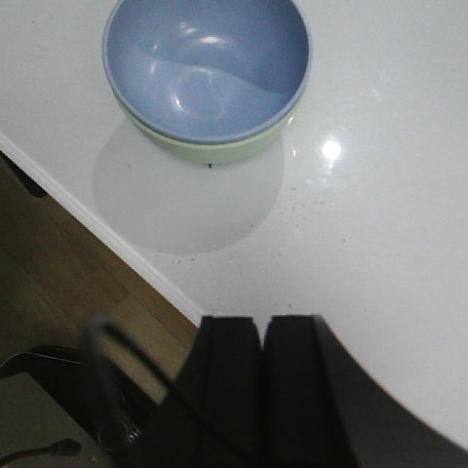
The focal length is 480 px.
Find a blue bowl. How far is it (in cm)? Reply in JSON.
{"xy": [208, 72], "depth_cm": 36.9}
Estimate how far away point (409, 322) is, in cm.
31.7
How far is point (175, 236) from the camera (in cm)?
33.6
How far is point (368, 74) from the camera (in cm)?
39.6
